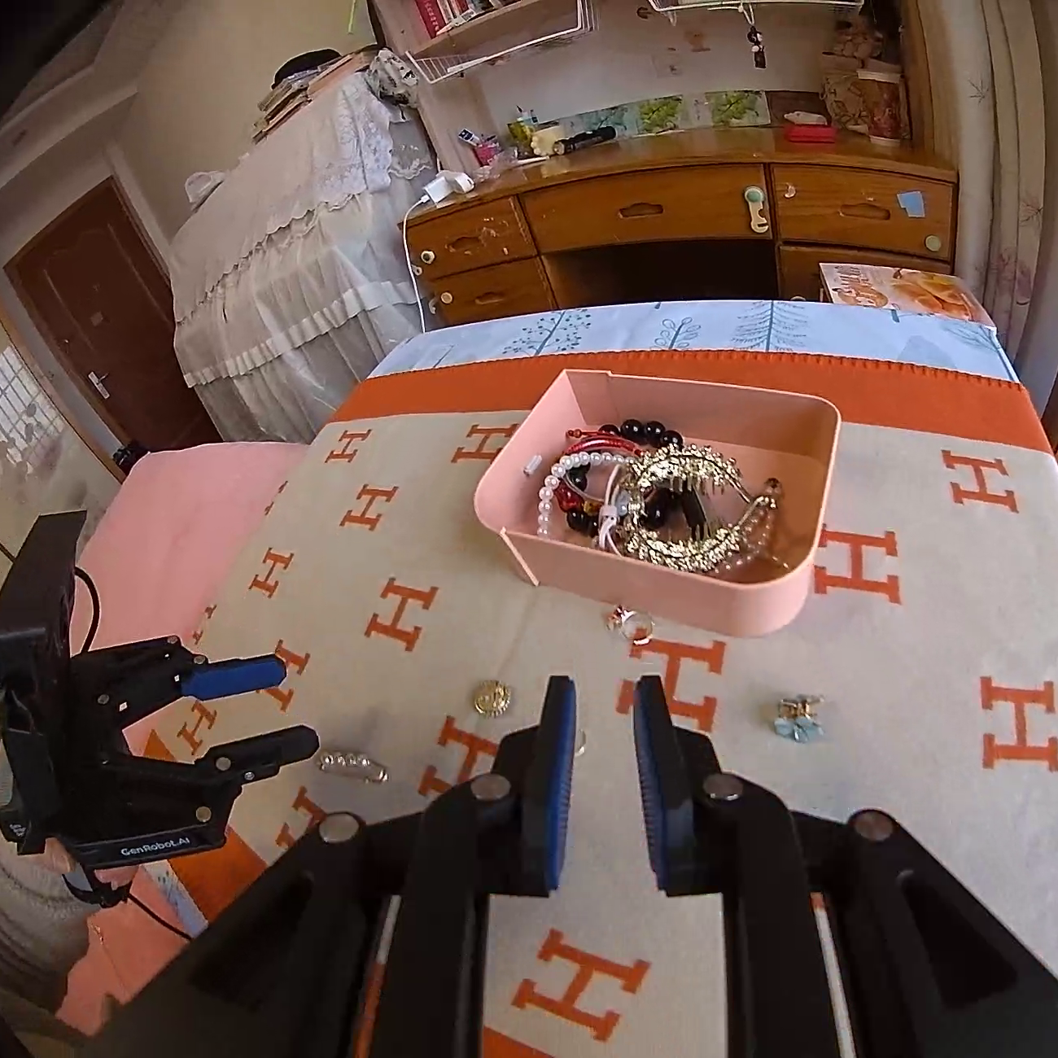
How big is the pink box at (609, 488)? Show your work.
Real size: about 18.5 cm
Edges: (488, 469), (821, 523)
Size in pixels = sqrt((821 - 488)^2 + (523 - 469)^2) = 337 px
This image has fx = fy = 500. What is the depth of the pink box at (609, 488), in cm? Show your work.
Depth = focal length * real size / size in pixels = 500 * 18.5 / 337 = 27.4 cm
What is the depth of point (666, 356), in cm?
37.1
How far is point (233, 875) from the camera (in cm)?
20.5
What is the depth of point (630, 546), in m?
0.230
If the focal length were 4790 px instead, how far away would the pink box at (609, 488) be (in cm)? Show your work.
Depth = focal length * real size / size in pixels = 4790 * 18.5 / 337 = 263.0 cm
